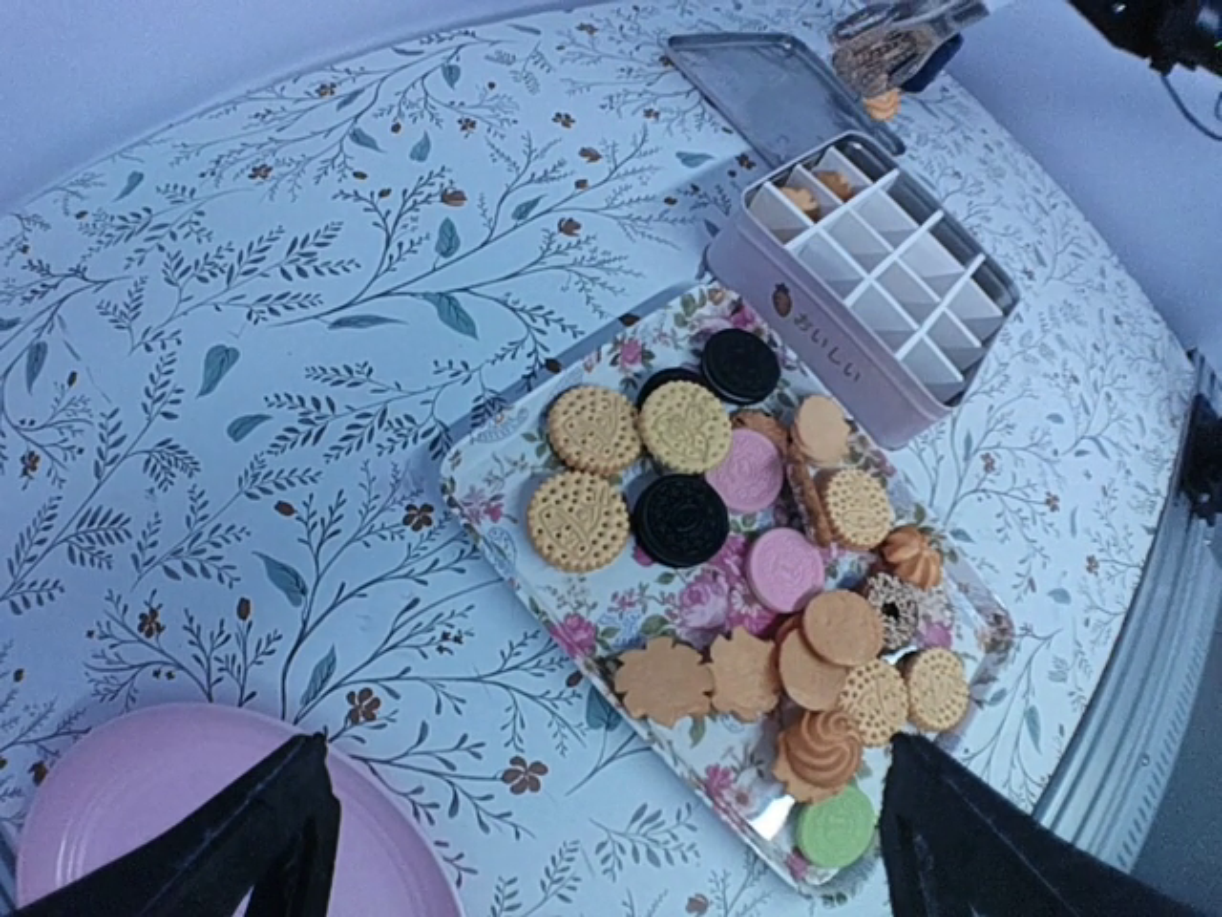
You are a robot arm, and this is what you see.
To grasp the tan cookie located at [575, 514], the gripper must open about 4.7 centimetres.
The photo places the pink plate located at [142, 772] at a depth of 19.9 centimetres.
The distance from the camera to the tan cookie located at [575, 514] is 29.6 centimetres.
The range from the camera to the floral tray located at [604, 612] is 29.3 centimetres.
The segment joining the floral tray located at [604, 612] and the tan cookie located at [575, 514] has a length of 4.7 centimetres.
